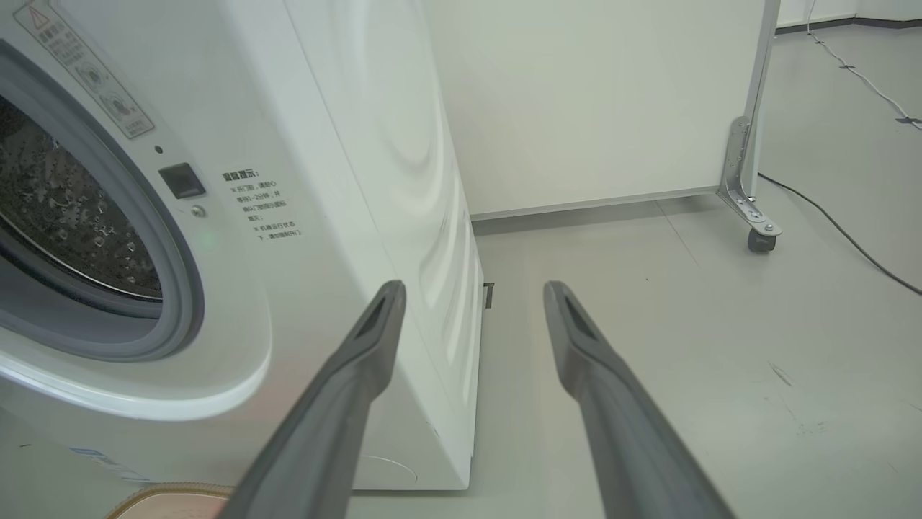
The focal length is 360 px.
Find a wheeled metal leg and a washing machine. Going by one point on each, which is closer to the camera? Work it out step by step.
Wheeled metal leg: at (763, 235), depth: about 70.8 cm
Washing machine: at (232, 181), depth: about 20.4 cm
Comparison: 20.4 < 70.8
Closer to the camera: washing machine
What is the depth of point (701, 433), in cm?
49.5
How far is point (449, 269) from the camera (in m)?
0.51
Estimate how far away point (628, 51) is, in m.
0.68
